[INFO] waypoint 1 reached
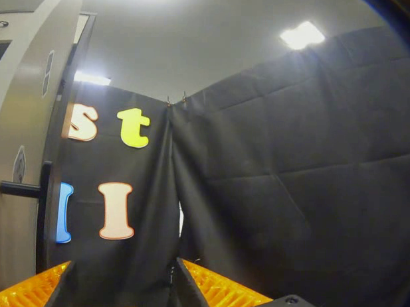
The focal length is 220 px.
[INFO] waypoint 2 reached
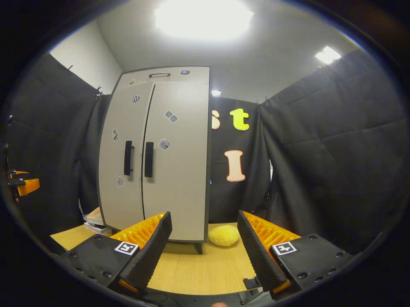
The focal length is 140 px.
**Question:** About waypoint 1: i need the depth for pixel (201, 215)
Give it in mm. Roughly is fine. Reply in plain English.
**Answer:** The estimated depth of pixel (201, 215) from the camera is 946 mm.

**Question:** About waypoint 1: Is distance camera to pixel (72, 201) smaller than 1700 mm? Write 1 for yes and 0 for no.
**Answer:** 1

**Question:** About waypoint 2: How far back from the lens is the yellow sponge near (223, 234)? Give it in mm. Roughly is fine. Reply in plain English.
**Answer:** Relative to the camera, the yellow sponge near (223, 234) sits at a depth of 566 mm.

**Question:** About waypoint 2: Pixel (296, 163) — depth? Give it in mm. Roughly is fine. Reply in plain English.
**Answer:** In camera coordinates, pixel (296, 163) has a depth of 836 mm.

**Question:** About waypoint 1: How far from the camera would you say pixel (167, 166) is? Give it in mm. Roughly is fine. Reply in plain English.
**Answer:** The camera sees pixel (167, 166) at a depth of 1157 mm.

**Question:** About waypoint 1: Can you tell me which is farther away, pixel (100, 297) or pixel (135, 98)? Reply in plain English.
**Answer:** Ranking pixel (100, 297) and pixel (135, 98) by depth, the farther comes out as pixel (135, 98).

